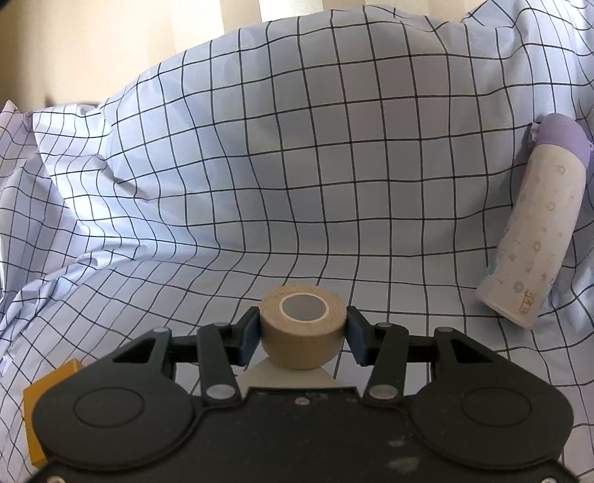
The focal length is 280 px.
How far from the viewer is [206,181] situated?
305mm

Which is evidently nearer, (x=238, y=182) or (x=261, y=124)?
(x=261, y=124)

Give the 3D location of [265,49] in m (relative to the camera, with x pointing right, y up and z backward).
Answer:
(-0.040, 0.199, -0.229)

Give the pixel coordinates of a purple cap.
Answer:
(562, 136)

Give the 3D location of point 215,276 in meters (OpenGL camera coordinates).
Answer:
(-0.100, -0.034, -0.302)

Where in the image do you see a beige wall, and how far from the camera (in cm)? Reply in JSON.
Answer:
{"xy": [111, 44], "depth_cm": 27.1}

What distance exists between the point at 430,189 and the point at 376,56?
0.448 ft

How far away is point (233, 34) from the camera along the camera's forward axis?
233mm

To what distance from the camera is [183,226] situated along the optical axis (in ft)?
1.071

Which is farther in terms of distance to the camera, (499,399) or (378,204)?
(378,204)

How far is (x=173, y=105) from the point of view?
0.859 ft

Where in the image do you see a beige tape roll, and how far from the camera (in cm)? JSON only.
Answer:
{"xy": [302, 327], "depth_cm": 11.6}

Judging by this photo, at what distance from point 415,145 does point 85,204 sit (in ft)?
1.421

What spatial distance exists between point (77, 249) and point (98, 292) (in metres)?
0.120

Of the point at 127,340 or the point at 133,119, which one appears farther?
the point at 133,119

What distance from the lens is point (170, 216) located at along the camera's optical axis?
320 millimetres

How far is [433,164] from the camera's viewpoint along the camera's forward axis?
23.2 centimetres

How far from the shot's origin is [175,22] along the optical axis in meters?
0.257

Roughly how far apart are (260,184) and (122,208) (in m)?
0.200

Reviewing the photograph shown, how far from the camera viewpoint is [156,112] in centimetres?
26.5
